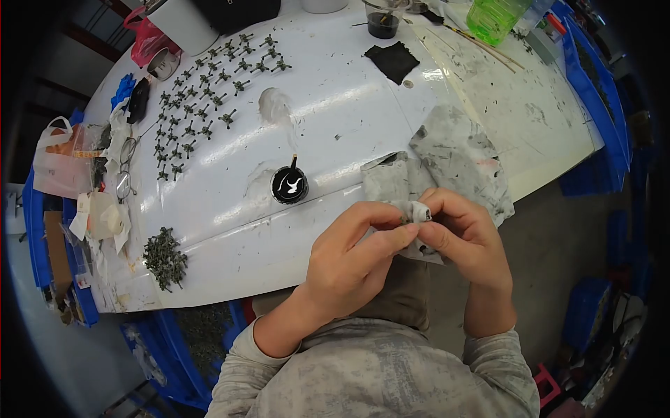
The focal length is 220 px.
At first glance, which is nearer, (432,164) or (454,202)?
(454,202)

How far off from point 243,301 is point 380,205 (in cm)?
48.7

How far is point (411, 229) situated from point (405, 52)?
25.2 cm

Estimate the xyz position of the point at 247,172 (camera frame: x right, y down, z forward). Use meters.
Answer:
(-0.106, -0.048, 0.243)

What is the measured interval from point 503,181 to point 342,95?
23.2cm

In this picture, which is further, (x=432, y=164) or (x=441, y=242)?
(x=432, y=164)

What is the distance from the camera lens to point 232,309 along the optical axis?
0.482m

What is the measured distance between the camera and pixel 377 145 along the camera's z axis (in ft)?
0.758

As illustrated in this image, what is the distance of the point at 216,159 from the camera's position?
0.813ft

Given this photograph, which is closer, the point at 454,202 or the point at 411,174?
the point at 454,202

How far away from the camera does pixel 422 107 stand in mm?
227

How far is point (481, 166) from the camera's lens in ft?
0.714

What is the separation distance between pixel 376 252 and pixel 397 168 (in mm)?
112

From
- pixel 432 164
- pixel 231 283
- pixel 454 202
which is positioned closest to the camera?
pixel 454 202

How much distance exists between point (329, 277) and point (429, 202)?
99mm

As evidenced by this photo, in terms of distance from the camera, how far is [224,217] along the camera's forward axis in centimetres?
24.5

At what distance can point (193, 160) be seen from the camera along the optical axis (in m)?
0.251

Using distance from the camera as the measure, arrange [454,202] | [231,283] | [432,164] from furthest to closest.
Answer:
[231,283], [432,164], [454,202]

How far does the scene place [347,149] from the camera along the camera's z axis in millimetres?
234

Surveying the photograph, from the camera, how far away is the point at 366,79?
23.3 centimetres

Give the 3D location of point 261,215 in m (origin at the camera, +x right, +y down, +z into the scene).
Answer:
(-0.085, 0.004, 0.241)

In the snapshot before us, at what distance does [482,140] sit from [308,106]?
222mm

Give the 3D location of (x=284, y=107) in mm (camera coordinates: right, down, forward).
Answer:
(-64, -131, 240)
